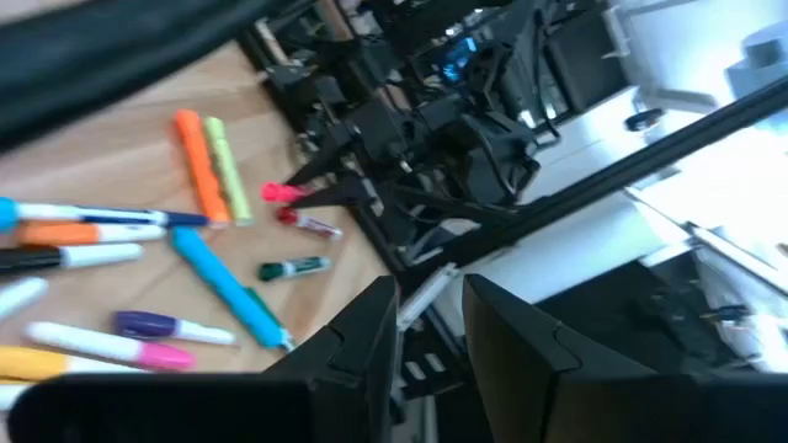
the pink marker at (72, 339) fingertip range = 198 millimetres
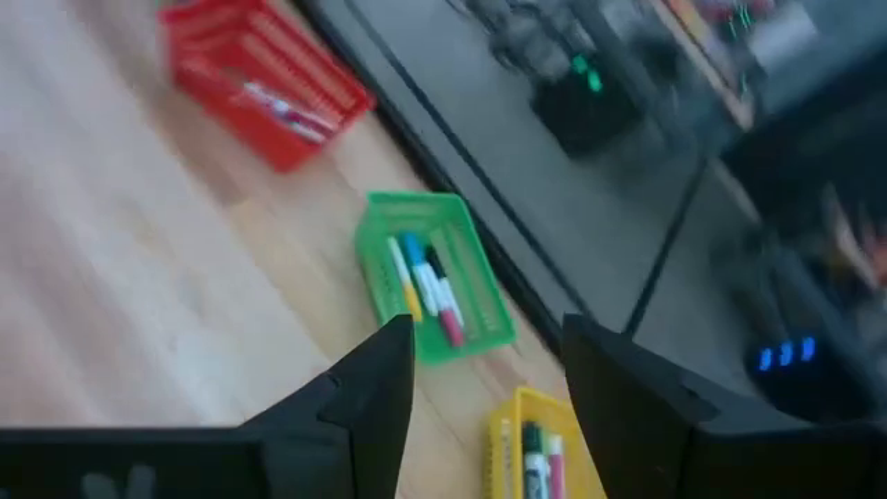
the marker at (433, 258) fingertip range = 344 millimetres
